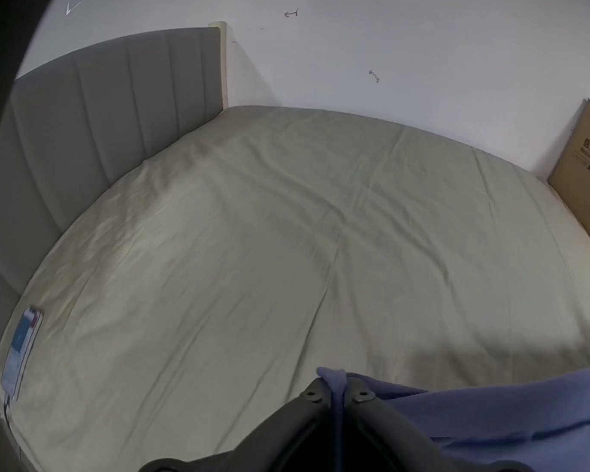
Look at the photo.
Operator: Ranking the surface at (343, 177) and the surface at (532, 293) by distance from the camera, which comes out farther?
Robot: The surface at (343, 177).
Operator: Report the depth value at the surface at (488, 182). (in m) No need to be exact.
Robot: 0.53 metres.
Operator: Which is the far one, the surface at (217, 410) or the surface at (485, 256)?
Robot: The surface at (485, 256).
Operator: Which is farther away in this picture, the surface at (294, 216) or the surface at (290, 109)?
Robot: The surface at (290, 109).
Operator: Can you estimate how far the surface at (485, 256) is from the surface at (290, 109) in m? No need to be exact.
Robot: 0.84 metres.
Operator: What's the 3D distance the surface at (488, 182) to the surface at (217, 410) in m? No need to be exact.
Robot: 0.77 metres.
